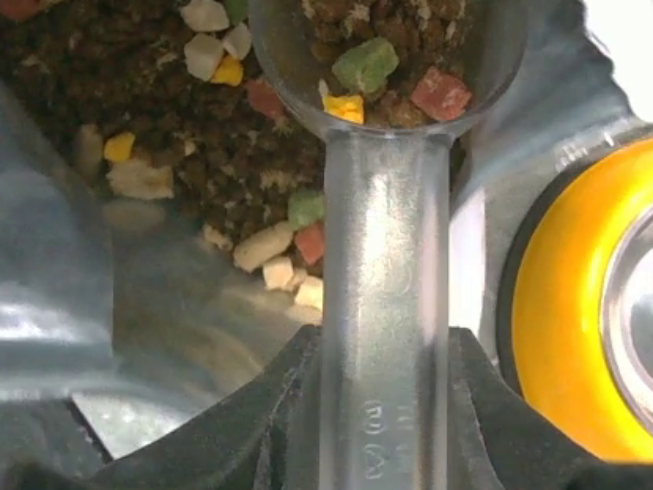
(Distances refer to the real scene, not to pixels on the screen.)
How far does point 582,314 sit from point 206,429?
250 millimetres

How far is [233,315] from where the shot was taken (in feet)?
0.754

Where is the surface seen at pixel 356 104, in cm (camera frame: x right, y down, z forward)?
(0.7, -3.3, 16.0)

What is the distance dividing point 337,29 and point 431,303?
0.073 meters

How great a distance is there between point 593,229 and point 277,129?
158 mm

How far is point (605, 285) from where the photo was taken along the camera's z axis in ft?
0.979

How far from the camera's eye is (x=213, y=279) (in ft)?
0.791

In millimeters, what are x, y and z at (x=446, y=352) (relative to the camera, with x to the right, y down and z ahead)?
(22, 20, 125)

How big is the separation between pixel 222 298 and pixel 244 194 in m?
0.042

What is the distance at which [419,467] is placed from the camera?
0.394 ft

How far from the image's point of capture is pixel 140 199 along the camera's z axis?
25.1 centimetres

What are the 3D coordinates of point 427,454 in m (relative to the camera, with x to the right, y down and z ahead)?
(0.018, 0.038, 0.121)

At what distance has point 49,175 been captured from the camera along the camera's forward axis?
18.9 cm

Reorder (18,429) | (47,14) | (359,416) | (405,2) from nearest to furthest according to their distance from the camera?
(359,416) < (405,2) < (47,14) < (18,429)

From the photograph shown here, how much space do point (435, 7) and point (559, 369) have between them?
208 mm

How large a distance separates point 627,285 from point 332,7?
0.234 m

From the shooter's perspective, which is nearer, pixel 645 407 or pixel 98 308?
pixel 98 308

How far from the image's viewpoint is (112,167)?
0.812ft

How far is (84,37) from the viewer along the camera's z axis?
241 mm

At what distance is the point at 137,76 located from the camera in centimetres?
24.4

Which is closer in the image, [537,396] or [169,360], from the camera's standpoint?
[169,360]

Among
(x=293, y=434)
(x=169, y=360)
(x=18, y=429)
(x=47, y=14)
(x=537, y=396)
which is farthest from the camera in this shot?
(x=18, y=429)
